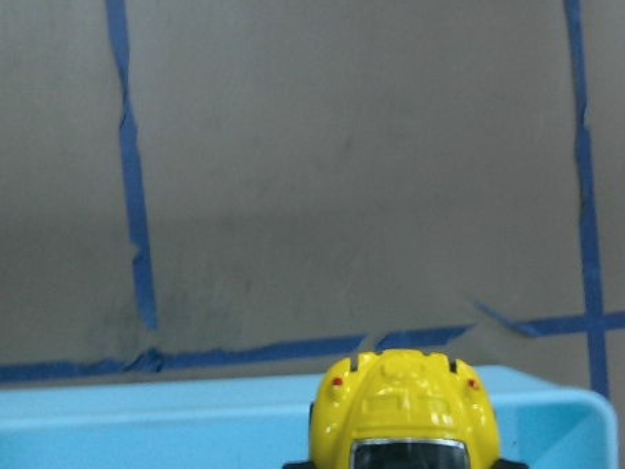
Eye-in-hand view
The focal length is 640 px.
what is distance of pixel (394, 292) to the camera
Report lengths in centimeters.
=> That's 33.7 centimeters.
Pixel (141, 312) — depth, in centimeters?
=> 34.4 centimeters.
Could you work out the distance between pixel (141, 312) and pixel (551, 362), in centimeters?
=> It's about 22.1 centimeters.
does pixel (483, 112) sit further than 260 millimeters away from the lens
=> yes
